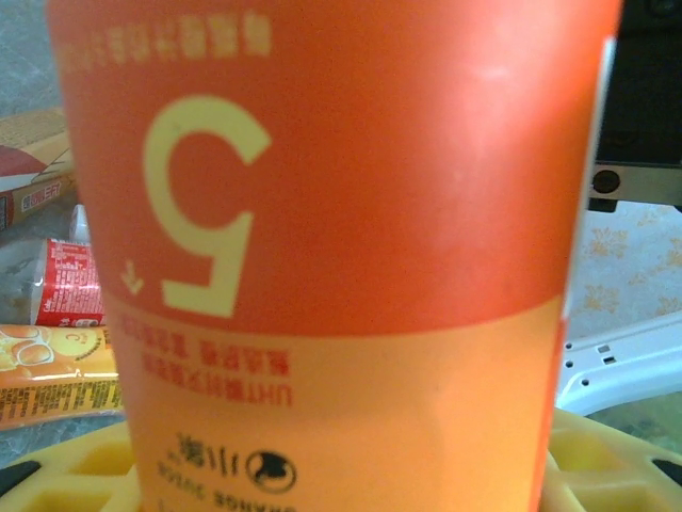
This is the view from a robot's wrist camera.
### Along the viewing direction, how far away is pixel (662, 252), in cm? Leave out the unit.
56.5

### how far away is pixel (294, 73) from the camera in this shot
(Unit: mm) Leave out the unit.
40

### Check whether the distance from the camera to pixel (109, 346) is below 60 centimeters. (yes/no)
yes

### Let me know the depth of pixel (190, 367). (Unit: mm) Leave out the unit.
49

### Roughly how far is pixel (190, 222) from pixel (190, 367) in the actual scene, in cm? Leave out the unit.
1.7

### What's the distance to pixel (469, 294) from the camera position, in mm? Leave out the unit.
46

